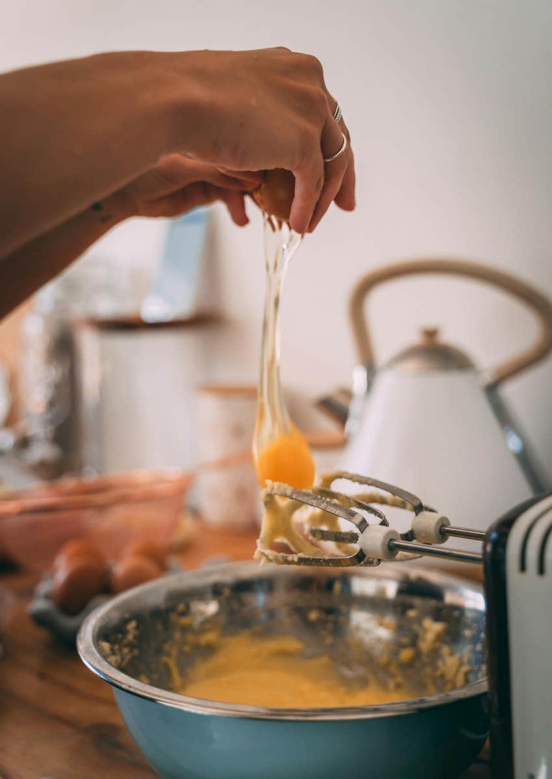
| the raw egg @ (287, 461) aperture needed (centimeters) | 4.1 |
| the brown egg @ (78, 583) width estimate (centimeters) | 3.9 |
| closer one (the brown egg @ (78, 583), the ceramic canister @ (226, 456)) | brown egg |
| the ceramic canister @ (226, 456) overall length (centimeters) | 16.3 |
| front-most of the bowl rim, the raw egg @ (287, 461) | bowl rim |
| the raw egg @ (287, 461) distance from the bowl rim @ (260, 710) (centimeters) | 19.6 |
